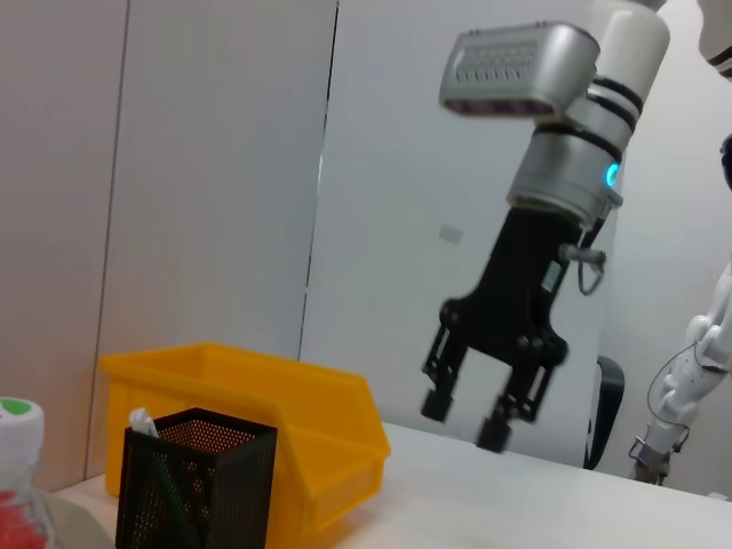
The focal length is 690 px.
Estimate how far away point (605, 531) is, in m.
0.649
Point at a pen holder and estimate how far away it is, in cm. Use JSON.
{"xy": [195, 485], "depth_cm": 42.1}
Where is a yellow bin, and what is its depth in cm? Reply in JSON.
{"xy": [264, 399], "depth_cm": 50.9}
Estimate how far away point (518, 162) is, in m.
0.889
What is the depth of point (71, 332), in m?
0.585
